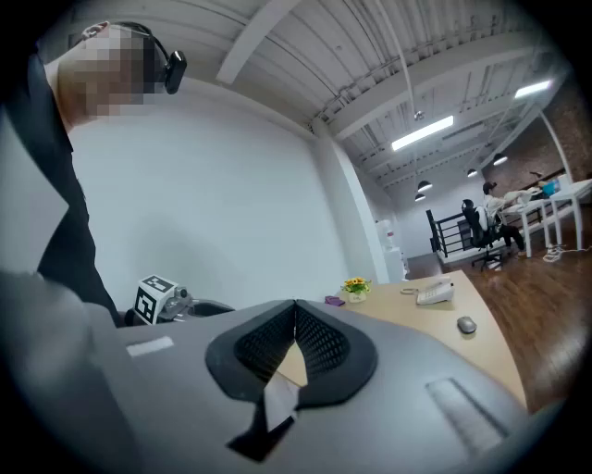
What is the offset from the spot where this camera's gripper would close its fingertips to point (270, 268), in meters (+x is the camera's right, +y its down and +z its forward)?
(-0.151, 0.149, 0.709)

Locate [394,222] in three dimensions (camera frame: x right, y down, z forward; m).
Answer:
(3.675, -0.436, 4.643)

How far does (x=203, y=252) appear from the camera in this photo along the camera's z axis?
585 millimetres

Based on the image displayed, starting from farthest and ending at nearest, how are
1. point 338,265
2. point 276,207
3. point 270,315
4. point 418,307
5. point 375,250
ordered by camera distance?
1. point 375,250
2. point 338,265
3. point 276,207
4. point 418,307
5. point 270,315

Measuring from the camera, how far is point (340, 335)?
0.06 metres

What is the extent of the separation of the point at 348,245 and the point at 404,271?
3.753 feet

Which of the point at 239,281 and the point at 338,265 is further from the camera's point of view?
the point at 338,265

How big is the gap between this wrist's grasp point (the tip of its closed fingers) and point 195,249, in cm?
64.6

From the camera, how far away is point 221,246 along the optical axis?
653mm

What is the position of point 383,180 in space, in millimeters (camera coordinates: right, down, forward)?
(3154, -1977, 4447)

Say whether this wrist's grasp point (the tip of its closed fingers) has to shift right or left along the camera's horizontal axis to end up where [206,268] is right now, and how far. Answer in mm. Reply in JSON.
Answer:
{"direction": "left", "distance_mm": 411}

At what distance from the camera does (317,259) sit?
1137mm

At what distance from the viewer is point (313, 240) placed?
1166 millimetres

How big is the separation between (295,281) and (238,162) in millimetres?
903

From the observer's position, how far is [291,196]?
1138 mm

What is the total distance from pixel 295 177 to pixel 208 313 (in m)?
1.24

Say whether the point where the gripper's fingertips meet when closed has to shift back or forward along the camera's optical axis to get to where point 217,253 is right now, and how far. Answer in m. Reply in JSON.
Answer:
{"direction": "forward", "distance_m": 0.525}

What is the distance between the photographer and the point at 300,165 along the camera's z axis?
1.38 m

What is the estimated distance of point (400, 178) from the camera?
159.86 inches

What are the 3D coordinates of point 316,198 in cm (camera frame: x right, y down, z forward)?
(20.4, -36.7, 140.4)

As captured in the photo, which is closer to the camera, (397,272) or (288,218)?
(288,218)

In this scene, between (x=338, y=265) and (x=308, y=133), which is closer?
(x=338, y=265)

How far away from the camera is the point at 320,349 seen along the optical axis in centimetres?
7.3

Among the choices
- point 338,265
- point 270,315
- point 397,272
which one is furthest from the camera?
point 397,272

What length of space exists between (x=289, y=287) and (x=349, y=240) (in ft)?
3.14

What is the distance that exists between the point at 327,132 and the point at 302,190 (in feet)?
3.73

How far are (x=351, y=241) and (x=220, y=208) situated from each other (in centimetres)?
132.8
